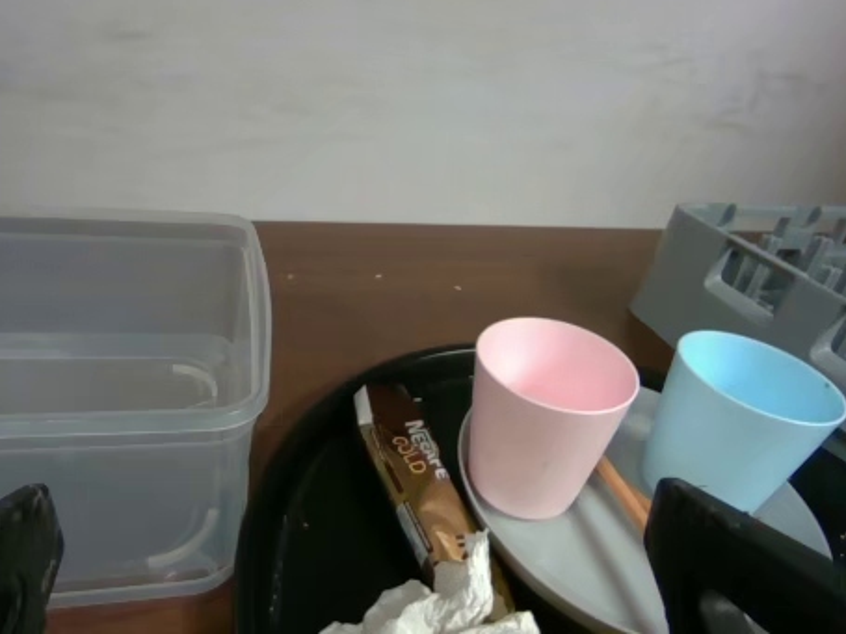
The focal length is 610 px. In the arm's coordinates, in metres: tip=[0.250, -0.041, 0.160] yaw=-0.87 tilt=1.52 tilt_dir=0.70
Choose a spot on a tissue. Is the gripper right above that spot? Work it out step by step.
Tissue: pixel (441, 594)
Where the gripper would land: below the picture
Error right in the picture ~ 0.047 m
Error up in the picture ~ 0.076 m
Picture right, in the arm's axes = (cos(yaw), sin(yaw)) = (cos(-0.87), sin(-0.87)) = (0.645, -0.764)
Picture up, in the arm's axes = (-sin(yaw), cos(yaw)) = (0.764, 0.645)
Move = error right * picture right + error up * picture up = 0.047 * (0.645, -0.764) + 0.076 * (0.764, 0.645) = (0.088, 0.013) m
New position = tip + move = (0.250, -0.041) + (0.088, 0.013) = (0.338, -0.028) m
Distance to move = sqrt(0.088**2 + 0.013**2) = 0.089 m
Lined up (within 0.02 m)? 0.089 >= 0.02, so no
